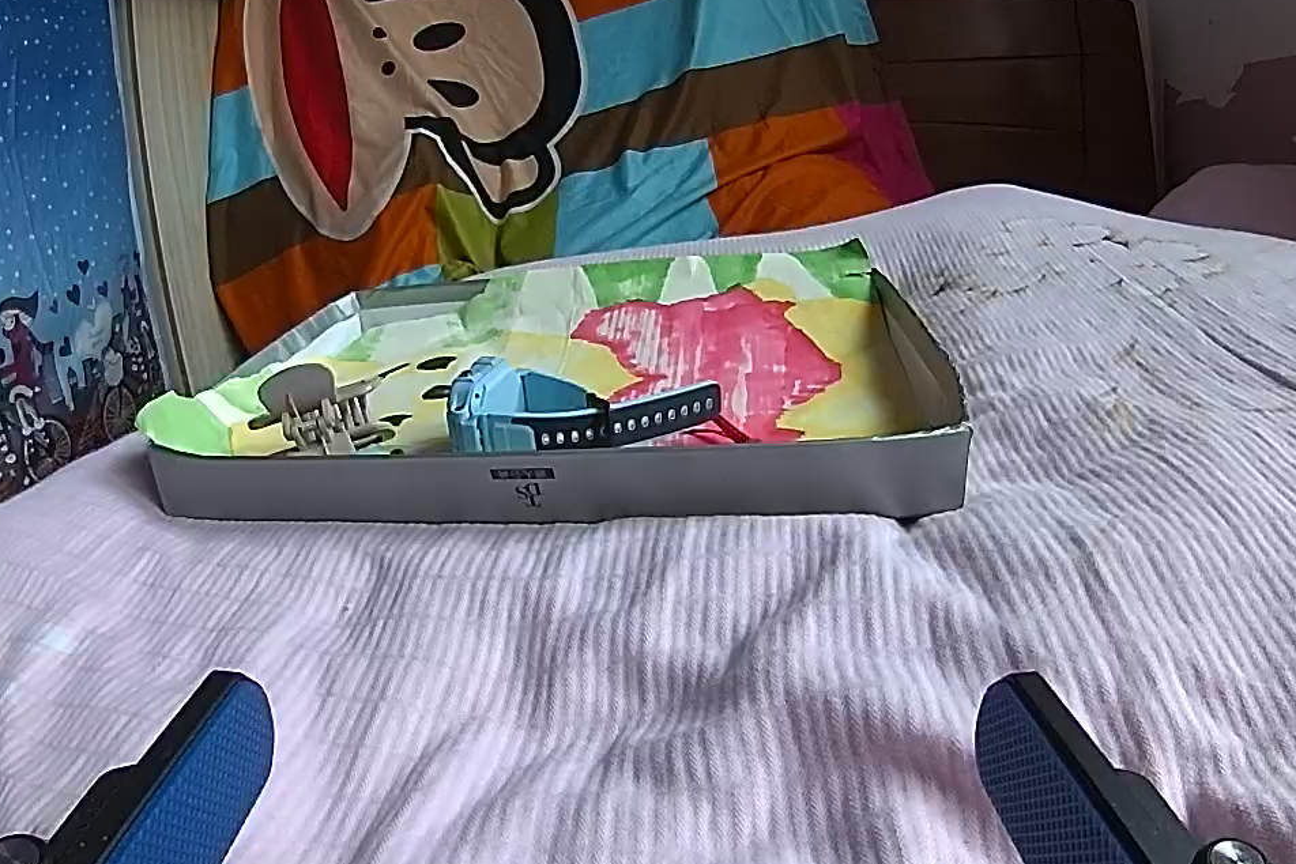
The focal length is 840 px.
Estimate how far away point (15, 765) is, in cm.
18.5
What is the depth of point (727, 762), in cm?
19.3
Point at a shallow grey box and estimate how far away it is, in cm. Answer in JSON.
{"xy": [908, 472], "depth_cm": 28.1}
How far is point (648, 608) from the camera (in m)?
0.251
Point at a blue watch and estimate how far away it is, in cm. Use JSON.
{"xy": [500, 404], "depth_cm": 34.2}
